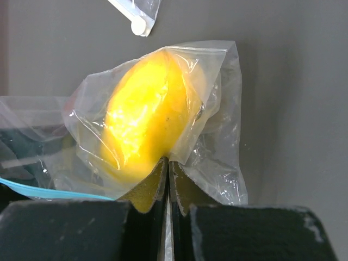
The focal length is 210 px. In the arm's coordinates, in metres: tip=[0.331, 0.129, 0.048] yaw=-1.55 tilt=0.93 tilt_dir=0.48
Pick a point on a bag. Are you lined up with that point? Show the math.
Bag: pixel (217, 147)
Spot straight below the gripper: (189, 154)
Gap right in the picture ≈ 0.026 m
Gap up in the picture ≈ 0.008 m
Picture right, in the arm's axes = (cos(yaw), sin(yaw)) = (cos(-1.55), sin(-1.55)) = (0.021, -1.000)
Picture up, in the arm's axes = (-sin(yaw), cos(yaw)) = (1.000, 0.021)
Move = gap right · picture right + gap up · picture up = 0.026 · (0.021, -1.000) + 0.008 · (1.000, 0.021) = (0.009, -0.026) m
Target = tip + move = (0.331, 0.129) + (0.009, -0.026) = (0.340, 0.103) m
Length of the move = √(0.009² + (-0.026)²) = 0.028 m
Lined up (within 0.02 m)? 0.028 ≥ 0.02, so no
